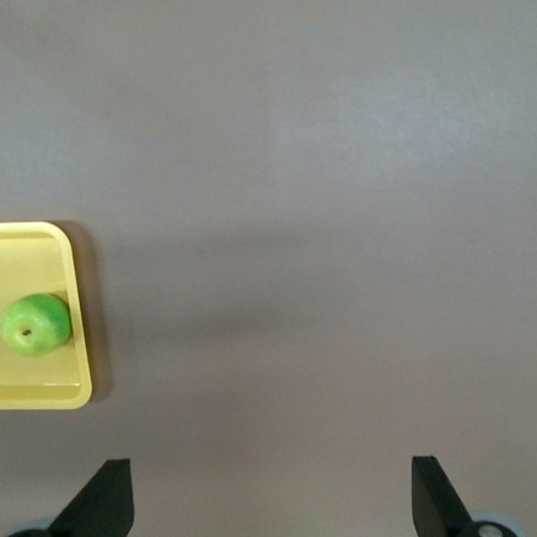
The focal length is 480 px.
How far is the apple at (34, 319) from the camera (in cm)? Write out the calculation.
True span: about 7.6 cm
Edge pixels: (31, 295), (40, 354)
Apparent span = sqrt((40 - 31)^2 + (354 - 295)^2) = 60 px
Distance from the camera = focal length * true span / apparent span = 480 * 7.6 / 60 = 60.8 cm
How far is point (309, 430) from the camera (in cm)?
68.6
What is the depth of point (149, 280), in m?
0.646
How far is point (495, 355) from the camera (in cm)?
64.2
